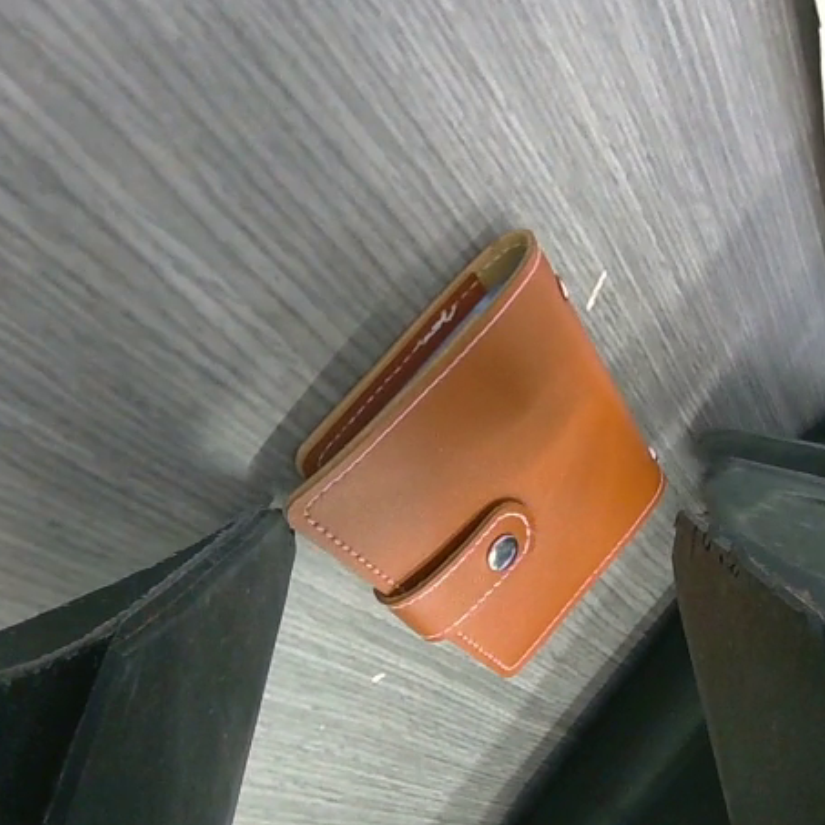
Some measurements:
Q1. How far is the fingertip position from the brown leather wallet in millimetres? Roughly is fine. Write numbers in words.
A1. nineteen millimetres

